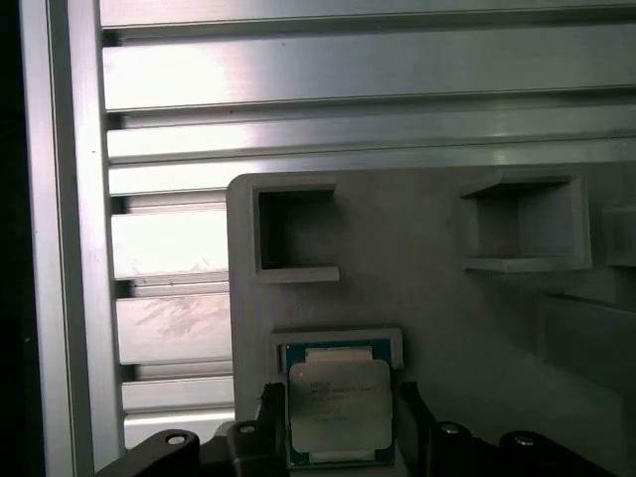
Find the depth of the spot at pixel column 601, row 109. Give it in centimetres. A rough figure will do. ~19 centimeters
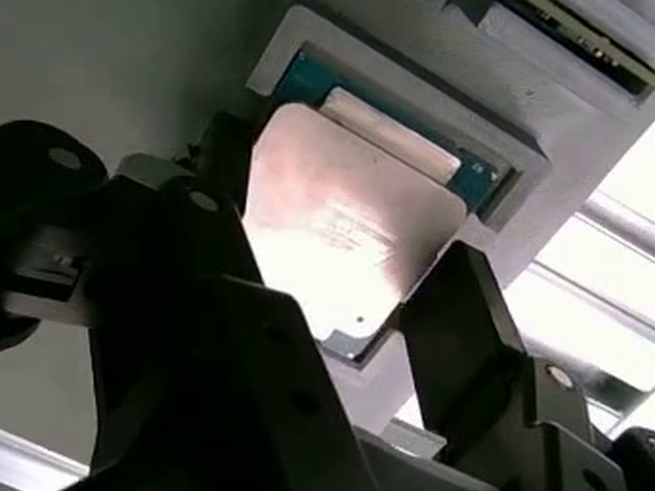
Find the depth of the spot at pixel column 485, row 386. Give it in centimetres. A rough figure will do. ~13 centimeters
